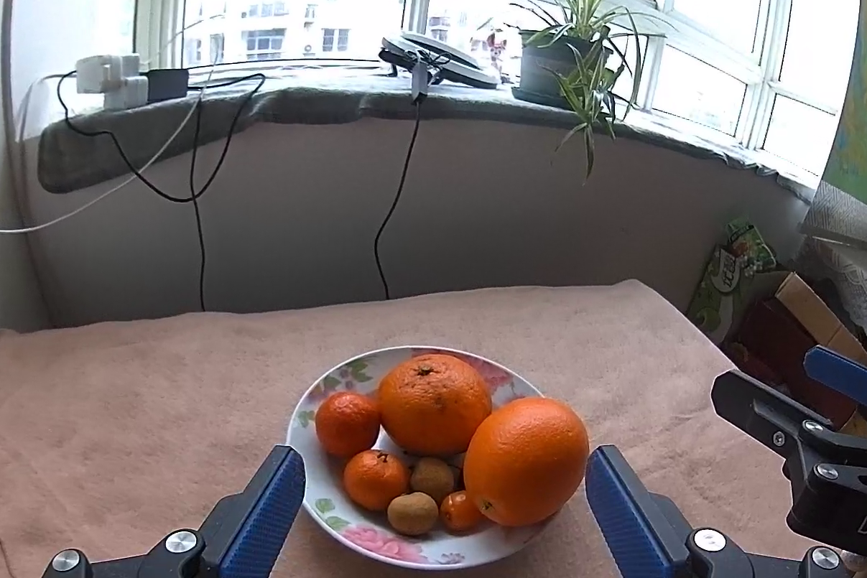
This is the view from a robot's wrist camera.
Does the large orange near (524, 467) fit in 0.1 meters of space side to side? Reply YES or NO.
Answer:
YES
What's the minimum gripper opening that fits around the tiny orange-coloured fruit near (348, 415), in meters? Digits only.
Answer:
0.039
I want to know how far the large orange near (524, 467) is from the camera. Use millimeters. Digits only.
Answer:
201
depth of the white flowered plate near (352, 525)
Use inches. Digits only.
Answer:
8.5
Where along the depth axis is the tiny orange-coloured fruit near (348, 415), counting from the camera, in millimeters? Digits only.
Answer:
248
